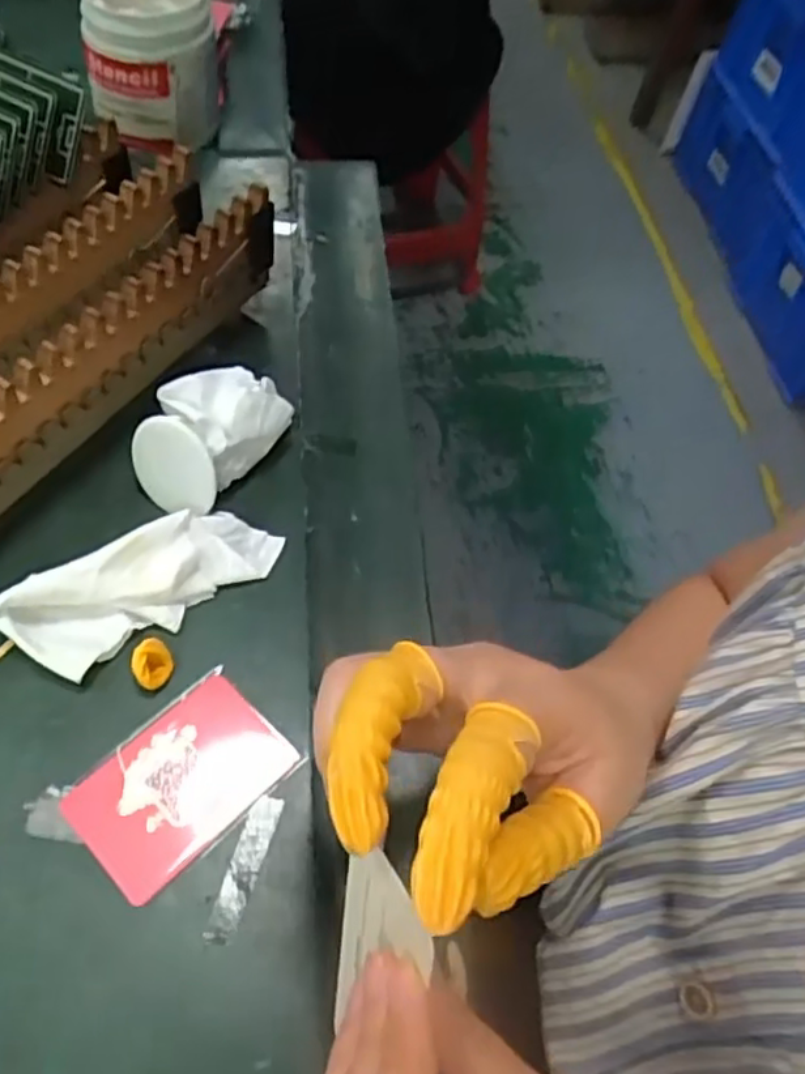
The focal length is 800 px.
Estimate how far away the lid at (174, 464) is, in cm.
39.3
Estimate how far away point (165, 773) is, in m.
0.330
